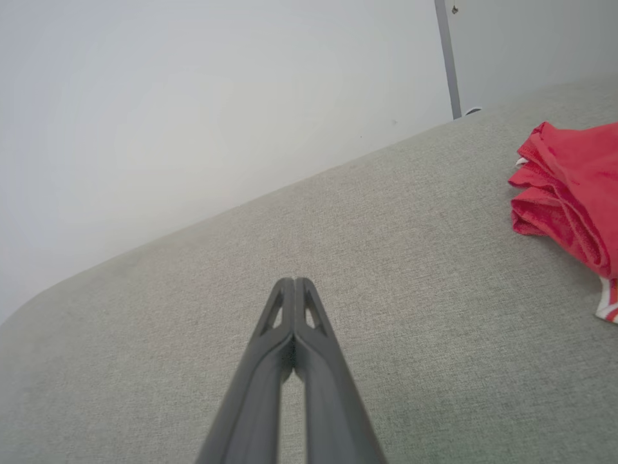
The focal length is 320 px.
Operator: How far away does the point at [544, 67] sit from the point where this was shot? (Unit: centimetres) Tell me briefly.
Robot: Around 56.9 cm.
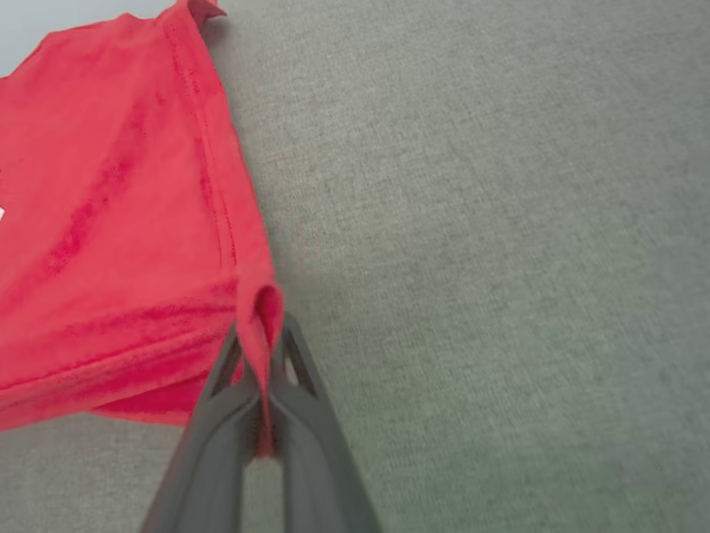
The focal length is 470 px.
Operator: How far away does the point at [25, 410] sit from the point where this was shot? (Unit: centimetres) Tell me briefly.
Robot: Around 15.6 cm.
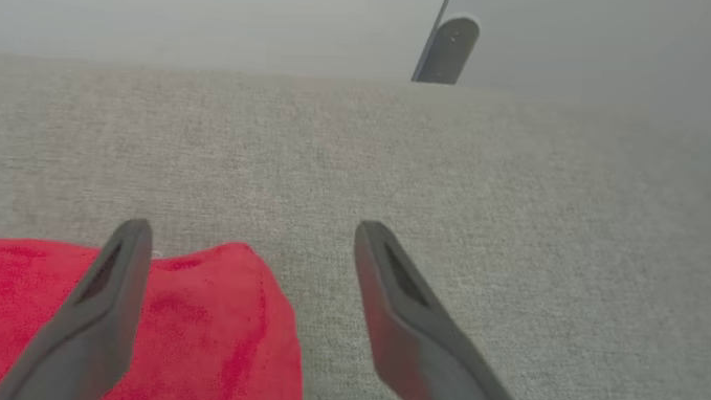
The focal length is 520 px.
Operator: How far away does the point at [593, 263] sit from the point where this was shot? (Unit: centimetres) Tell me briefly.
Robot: Around 24.9 cm.
